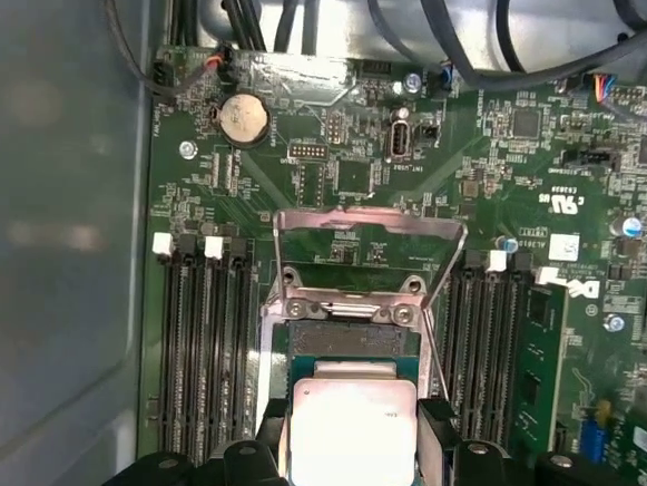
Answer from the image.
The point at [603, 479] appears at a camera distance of 96 mm.
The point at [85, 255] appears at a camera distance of 151 mm.
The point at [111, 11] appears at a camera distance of 150 mm.
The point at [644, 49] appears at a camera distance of 203 mm.
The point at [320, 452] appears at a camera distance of 152 mm.
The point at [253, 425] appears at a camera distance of 198 mm.
